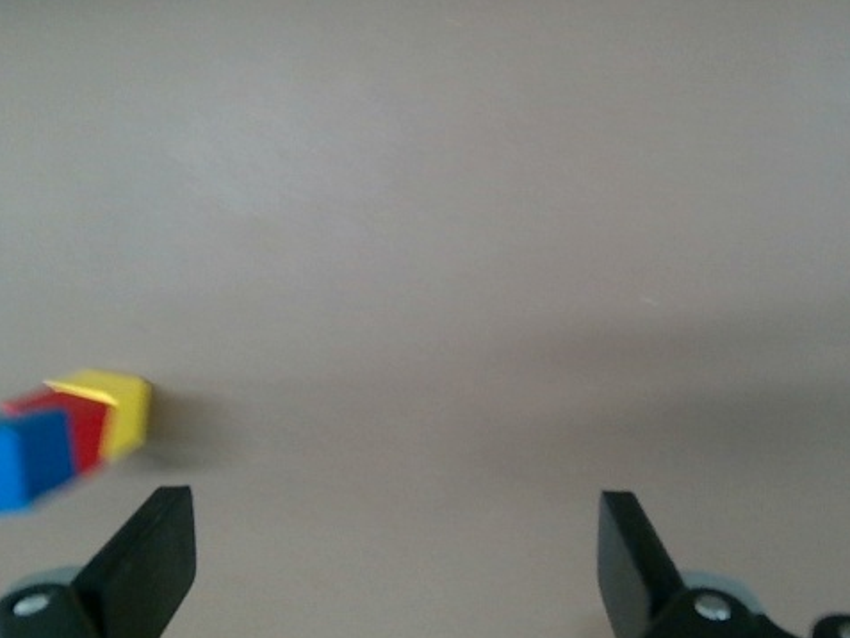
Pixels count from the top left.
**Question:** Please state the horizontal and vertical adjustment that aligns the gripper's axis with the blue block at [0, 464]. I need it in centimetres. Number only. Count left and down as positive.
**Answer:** (24.6, 8.5)

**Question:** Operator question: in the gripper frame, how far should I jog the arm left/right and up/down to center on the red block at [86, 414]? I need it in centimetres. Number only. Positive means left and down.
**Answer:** (23.2, 8.0)

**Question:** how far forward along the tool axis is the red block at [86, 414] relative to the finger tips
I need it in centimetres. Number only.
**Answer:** 29.3

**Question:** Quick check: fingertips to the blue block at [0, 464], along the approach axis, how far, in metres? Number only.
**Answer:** 0.223

